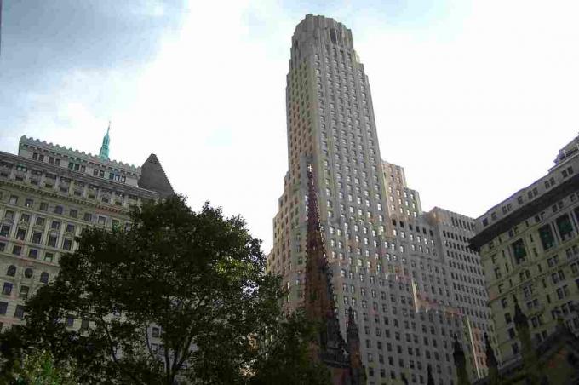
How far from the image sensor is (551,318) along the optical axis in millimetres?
74938

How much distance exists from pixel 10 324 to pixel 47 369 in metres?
45.5

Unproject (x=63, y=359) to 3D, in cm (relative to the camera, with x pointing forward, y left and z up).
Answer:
(2911, 1096, -807)

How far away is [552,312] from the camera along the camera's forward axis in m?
75.3

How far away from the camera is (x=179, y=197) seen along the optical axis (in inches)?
1364

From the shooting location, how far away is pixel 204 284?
30406 millimetres

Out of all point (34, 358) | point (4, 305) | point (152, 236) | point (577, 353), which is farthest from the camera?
point (4, 305)

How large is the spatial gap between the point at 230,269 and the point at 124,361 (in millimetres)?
6920

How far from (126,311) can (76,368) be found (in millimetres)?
4260

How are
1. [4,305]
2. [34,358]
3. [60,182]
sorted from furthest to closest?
[60,182]
[4,305]
[34,358]

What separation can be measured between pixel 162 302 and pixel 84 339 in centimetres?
408

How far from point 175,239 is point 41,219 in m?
50.1

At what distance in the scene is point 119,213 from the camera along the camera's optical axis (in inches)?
3140

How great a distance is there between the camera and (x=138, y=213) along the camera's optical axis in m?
33.3

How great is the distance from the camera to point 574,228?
7656 cm

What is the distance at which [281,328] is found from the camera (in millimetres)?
31156

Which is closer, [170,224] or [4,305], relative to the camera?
[170,224]

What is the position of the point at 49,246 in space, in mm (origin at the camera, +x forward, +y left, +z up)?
(72688, 29029, -6548)

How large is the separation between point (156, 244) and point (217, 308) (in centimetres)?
461

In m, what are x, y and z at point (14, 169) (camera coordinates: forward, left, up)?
(76.75, 35.12, 2.89)

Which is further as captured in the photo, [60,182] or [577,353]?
[60,182]

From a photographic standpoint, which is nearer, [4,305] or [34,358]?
[34,358]

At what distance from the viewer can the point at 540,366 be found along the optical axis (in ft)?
161
